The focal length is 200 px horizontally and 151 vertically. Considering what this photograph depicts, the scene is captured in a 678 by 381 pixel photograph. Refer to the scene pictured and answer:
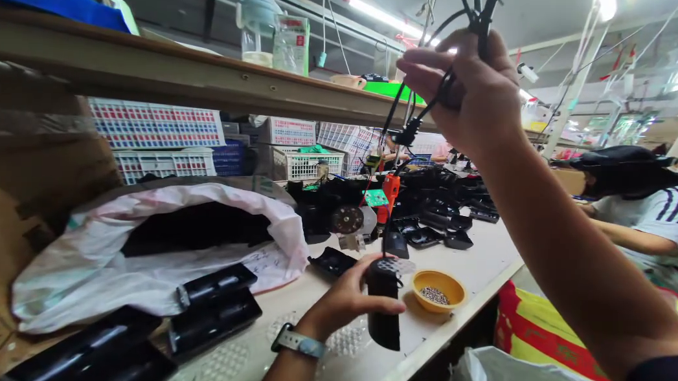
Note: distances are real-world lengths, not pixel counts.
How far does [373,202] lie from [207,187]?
324 millimetres

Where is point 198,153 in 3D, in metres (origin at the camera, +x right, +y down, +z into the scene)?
(-1.021, -0.373, 1.613)

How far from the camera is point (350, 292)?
0.843 ft

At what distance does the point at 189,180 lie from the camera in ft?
2.25

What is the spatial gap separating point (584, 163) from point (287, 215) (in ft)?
3.93

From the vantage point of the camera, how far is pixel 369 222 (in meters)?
0.26

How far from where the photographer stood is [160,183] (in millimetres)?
614

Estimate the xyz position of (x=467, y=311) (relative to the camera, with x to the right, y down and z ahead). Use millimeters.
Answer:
(252, 313, 397)

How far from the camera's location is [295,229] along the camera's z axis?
49.4 cm

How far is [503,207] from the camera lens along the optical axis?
180 millimetres

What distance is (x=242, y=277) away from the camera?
0.50 metres

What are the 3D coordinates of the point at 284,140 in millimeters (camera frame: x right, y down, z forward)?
(-666, -835, 2613)

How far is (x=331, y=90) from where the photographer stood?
35.6 cm

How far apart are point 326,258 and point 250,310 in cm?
20.8

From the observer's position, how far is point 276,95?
1.126ft
